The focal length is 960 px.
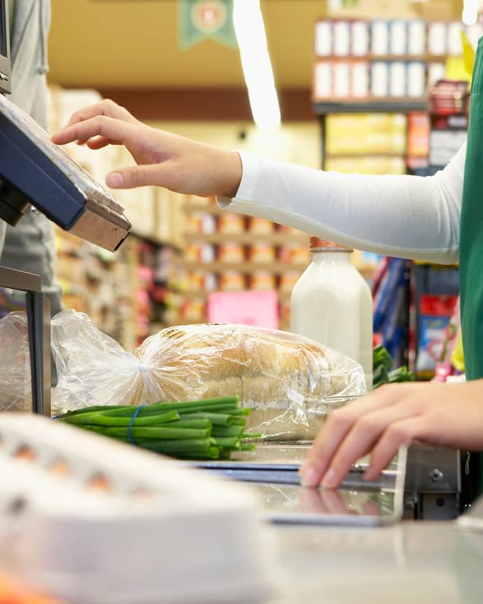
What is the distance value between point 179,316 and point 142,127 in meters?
10.5

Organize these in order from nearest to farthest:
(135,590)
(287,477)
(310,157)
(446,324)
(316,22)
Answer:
(135,590), (287,477), (446,324), (316,22), (310,157)

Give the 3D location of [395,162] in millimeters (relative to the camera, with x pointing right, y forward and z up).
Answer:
(1085, 6701, 983)

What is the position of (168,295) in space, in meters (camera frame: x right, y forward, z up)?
(-1.04, 13.61, 0.09)

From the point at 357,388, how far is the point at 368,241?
0.81 feet

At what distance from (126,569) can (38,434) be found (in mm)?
131

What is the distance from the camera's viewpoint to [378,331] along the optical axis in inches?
127

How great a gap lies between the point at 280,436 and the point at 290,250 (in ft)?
28.3

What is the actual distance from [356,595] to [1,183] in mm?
685

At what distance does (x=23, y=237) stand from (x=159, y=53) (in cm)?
949

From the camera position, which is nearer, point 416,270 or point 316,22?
point 416,270

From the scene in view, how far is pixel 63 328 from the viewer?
1.50 metres

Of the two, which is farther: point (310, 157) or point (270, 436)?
point (310, 157)

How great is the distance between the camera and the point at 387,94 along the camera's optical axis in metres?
6.15

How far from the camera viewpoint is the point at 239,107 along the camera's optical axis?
12422 mm

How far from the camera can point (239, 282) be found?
381 inches

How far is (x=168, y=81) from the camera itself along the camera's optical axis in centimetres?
1228

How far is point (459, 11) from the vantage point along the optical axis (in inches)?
397

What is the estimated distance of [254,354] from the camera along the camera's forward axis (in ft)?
4.79

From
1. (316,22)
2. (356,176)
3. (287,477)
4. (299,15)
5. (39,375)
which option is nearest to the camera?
(287,477)

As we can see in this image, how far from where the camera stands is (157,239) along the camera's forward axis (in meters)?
12.3

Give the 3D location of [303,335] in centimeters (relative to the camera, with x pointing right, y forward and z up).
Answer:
(11, 178, -6)

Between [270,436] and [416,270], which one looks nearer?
[270,436]
